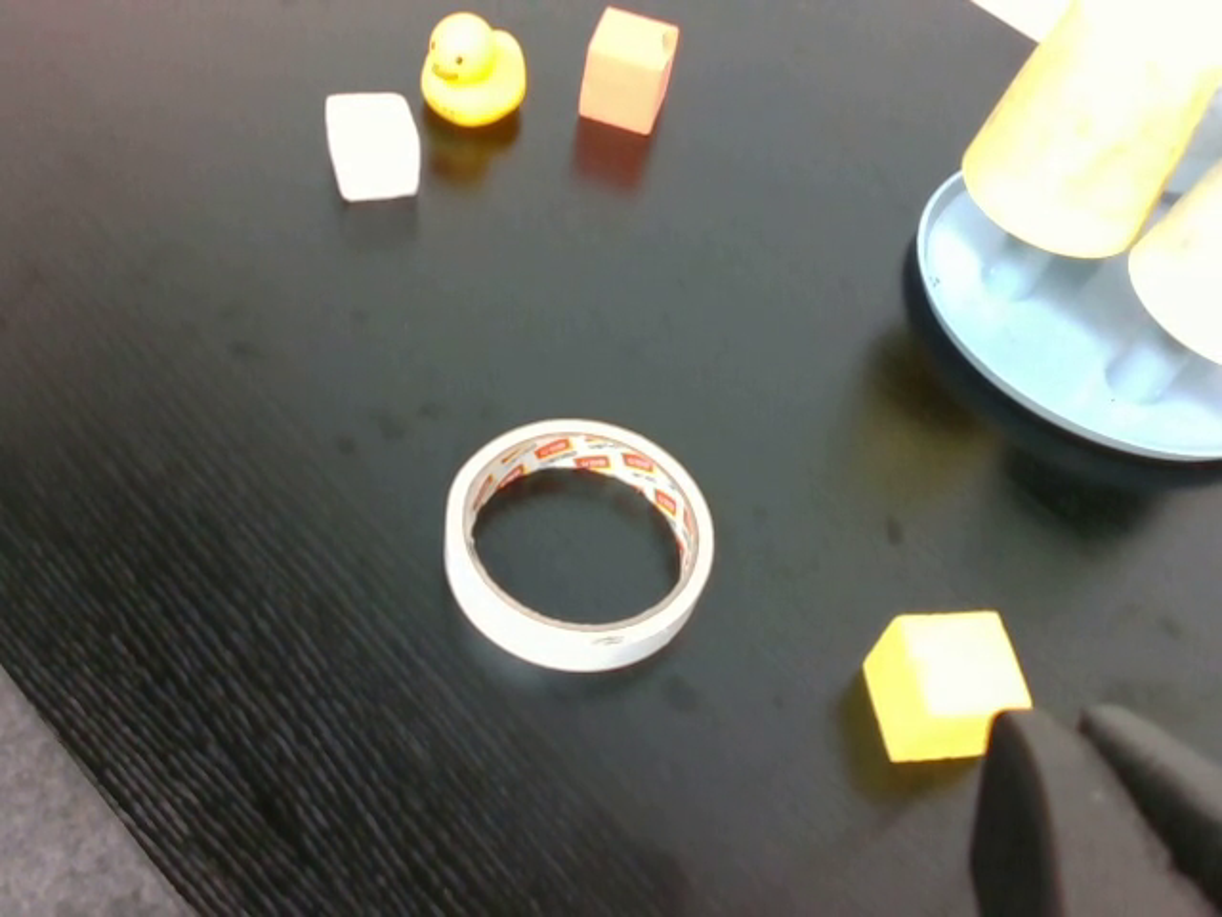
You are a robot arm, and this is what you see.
Question: Suppose a hand passes sideways just in front of the lens, blocking the yellow cup earlier than the yellow cube seen at <944, 684>. From which side, right or left, did it enter?
Answer: right

Question: Which way would a fan aimed from the yellow cup at the yellow cube seen at <944, 684> push the air, right or left as seen by the camera?
Answer: left

